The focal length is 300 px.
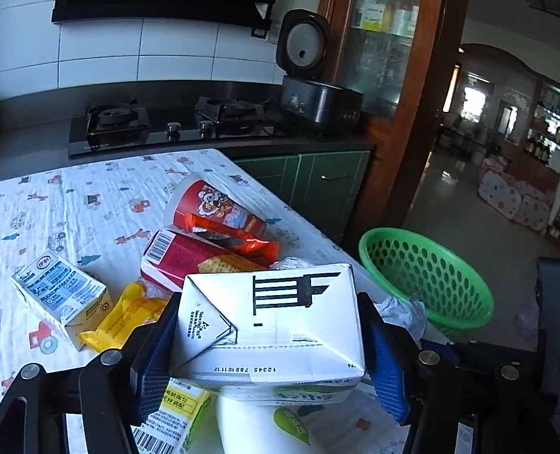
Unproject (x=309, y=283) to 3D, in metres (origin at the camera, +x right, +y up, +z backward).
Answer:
(0.010, -0.019, -0.102)

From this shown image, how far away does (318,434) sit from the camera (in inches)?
8.27

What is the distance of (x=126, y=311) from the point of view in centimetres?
24.0

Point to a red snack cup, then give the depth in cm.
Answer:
(215, 209), 36.4 cm

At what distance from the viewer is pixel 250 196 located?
1.785 feet

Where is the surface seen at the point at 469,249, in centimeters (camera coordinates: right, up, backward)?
(162.4, -20.1, -218.7)

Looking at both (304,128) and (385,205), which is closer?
(304,128)

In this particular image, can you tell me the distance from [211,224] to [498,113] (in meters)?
5.778

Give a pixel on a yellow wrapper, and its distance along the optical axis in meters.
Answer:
(122, 320), 0.232 meters

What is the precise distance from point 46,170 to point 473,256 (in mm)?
2682

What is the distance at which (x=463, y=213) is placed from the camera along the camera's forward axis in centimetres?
283.1

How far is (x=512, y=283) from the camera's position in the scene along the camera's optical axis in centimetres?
184.8

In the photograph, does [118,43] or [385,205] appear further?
[385,205]

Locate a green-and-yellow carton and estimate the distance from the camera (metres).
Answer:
[171,421], 0.154 metres

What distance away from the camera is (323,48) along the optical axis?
3.874 ft

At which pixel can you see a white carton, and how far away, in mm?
(268,324), 97 mm

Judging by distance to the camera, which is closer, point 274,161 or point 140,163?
point 140,163

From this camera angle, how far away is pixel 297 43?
1096 millimetres

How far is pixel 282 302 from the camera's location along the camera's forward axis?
100mm

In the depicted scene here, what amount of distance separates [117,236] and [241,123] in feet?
2.515

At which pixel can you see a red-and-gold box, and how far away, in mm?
(196,257), 277 mm

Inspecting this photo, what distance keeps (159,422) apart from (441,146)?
6.400 meters

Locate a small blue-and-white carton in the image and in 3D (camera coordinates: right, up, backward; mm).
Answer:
(59, 290), at (-218, -65, -234)
